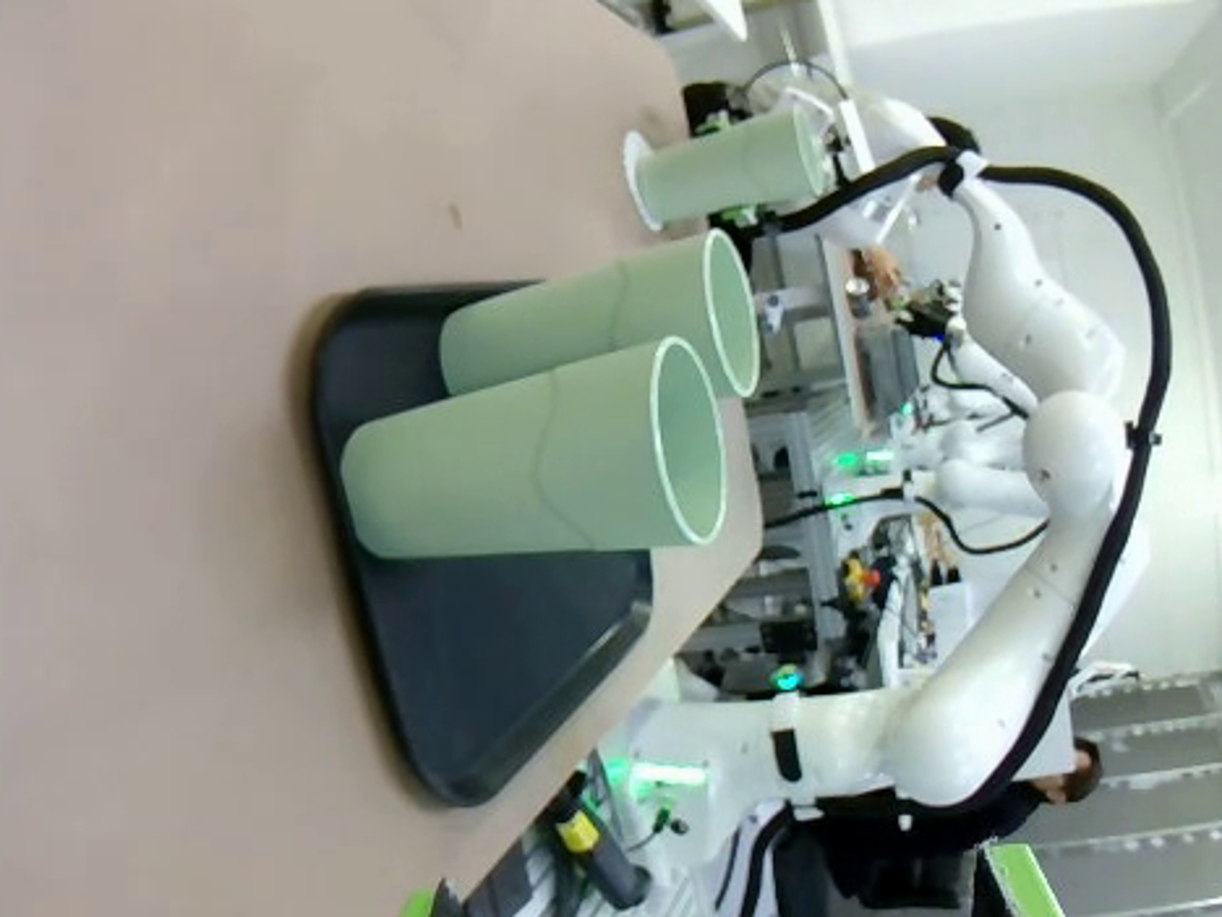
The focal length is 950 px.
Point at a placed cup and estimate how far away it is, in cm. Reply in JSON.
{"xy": [685, 288], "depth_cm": 43.6}
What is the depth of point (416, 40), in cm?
50.3
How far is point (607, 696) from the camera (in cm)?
64.5
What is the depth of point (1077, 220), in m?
4.689
